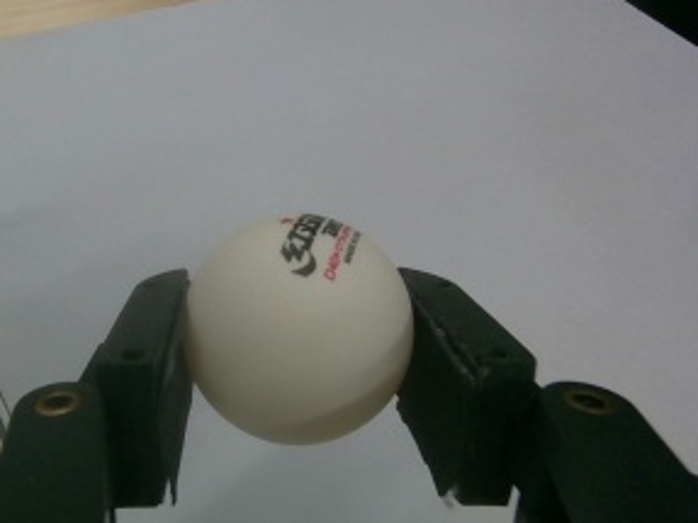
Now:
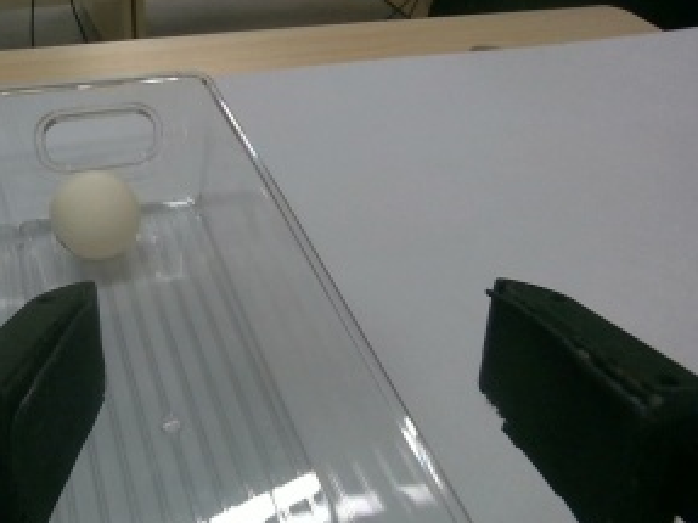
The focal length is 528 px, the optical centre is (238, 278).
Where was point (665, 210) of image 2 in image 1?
[489, 165]
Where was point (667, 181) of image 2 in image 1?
[492, 129]
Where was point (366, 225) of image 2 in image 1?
[157, 236]
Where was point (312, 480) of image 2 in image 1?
out of view
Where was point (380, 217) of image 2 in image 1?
[175, 223]
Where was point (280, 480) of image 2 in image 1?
out of view
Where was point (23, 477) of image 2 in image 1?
on the gripper
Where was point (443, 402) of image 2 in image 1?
[246, 464]
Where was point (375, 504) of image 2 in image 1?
out of view
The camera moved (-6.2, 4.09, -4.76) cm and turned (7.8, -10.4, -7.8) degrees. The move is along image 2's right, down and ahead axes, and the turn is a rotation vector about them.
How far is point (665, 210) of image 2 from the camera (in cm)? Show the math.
Same point in image 1: (489, 165)
Lens distortion: small
With the camera's turn undone = (489, 165) rotated by (-7.8, 10.4, 7.8) degrees = (623, 275)
Parallax in y = 275 - 210 = 65 px
Pixels from centre = 275 - 278 = -3 px
Depth = (focal length · move down - pixels from centre · move ahead) / parallax = (528 · 4.09 - (-3) · (-4.76)) / 65 = (2159.52 - 14.28) / 65 = 2145.24 / 65 = 33.0 cm
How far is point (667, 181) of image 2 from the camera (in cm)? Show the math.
Same point in image 1: (492, 129)
Lens distortion: small
With the camera's turn undone = (492, 129) rotated by (-7.8, 10.4, 7.8) degrees = (629, 237)
Parallax in y = 237 - 181 = 56 px
Pixels from centre = 237 - 278 = -41 px
Depth = (focal length · move down - pixels from centre · move ahead) / parallax = (528 · 4.09 - (-41) · (-4.76)) / 56 = (2159.52 - 195.16) / 56 = 1964.36 / 56 = 35.1 cm
